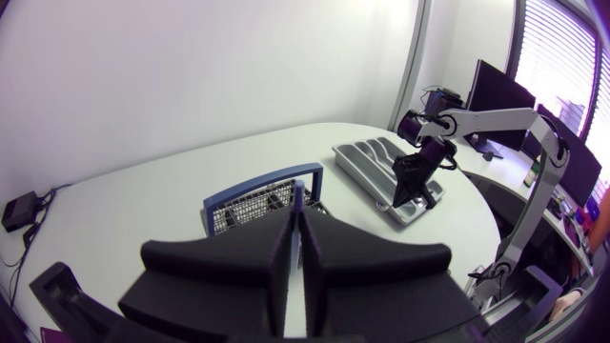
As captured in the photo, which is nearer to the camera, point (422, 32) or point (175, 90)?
point (175, 90)

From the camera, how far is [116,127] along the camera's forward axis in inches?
20.36

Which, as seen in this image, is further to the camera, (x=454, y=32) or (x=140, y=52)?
(x=454, y=32)

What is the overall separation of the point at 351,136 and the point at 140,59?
2.845 feet

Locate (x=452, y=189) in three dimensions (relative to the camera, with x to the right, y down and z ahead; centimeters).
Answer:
(62.3, 13.4, 69.1)

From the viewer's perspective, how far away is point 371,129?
41.08 inches

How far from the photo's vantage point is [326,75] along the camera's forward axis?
91.8 cm

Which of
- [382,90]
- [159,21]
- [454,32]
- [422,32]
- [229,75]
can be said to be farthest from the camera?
[454,32]

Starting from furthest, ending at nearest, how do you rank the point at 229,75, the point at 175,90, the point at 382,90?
1. the point at 382,90
2. the point at 229,75
3. the point at 175,90

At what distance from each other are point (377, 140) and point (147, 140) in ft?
2.820

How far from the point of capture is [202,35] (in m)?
0.543

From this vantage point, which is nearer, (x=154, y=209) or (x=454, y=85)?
(x=154, y=209)

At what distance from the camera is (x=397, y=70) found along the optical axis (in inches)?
47.53

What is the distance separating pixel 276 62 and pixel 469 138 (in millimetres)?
1373

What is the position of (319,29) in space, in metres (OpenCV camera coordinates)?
(0.095, -0.507, 0.758)

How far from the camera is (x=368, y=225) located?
1.739 ft

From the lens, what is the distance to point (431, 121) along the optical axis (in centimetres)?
37.5

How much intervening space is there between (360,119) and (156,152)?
1078 millimetres

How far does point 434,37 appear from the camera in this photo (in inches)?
50.59

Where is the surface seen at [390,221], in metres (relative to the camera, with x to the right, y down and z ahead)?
(0.264, 0.185, 0.545)

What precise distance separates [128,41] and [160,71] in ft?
0.501

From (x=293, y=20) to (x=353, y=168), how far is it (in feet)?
1.853

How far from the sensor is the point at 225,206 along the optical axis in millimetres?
390
